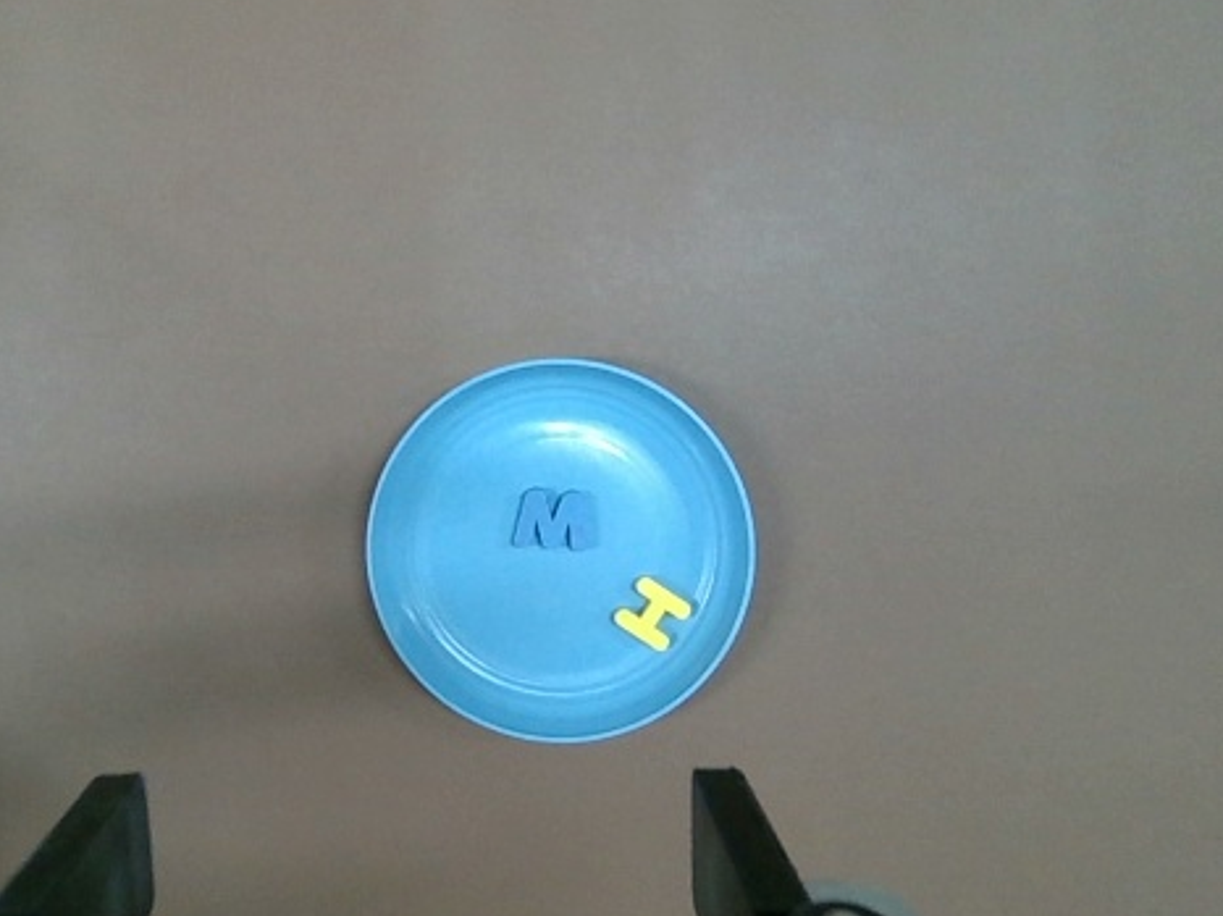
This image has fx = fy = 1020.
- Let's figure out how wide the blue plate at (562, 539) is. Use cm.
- About 19.7 cm
